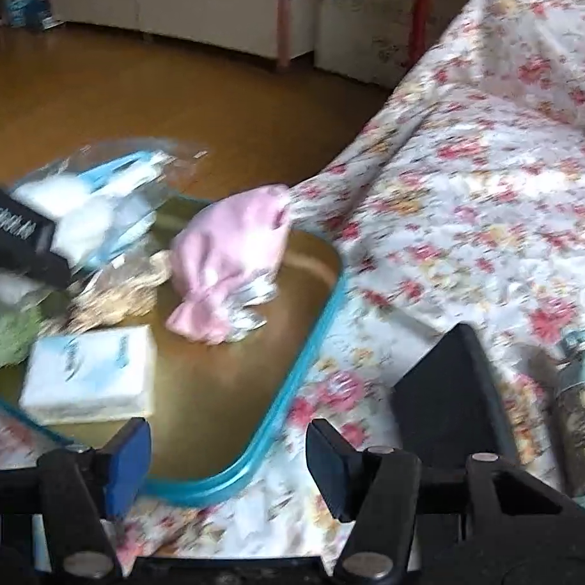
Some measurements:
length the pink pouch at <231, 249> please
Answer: Maybe 9.8 cm.
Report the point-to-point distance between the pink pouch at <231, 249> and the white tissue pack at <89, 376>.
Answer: Around 11.3 cm.
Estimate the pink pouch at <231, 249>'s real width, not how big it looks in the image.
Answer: It measures about 6.9 cm.
